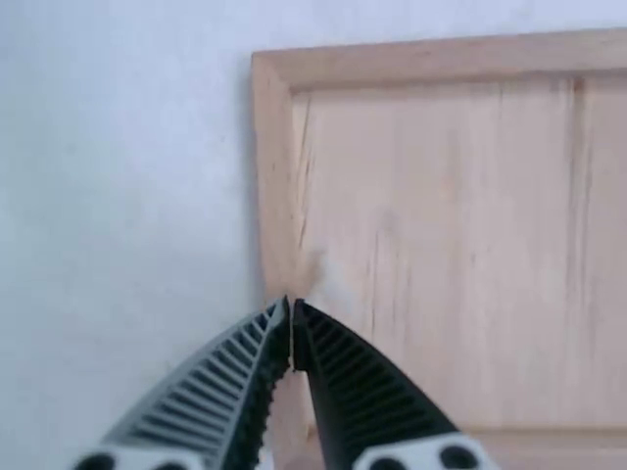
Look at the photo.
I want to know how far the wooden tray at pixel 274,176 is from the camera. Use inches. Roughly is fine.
approximately 5 inches
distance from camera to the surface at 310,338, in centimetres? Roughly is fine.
approximately 11 centimetres
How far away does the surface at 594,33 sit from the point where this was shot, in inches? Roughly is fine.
approximately 5 inches
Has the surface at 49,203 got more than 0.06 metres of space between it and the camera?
yes
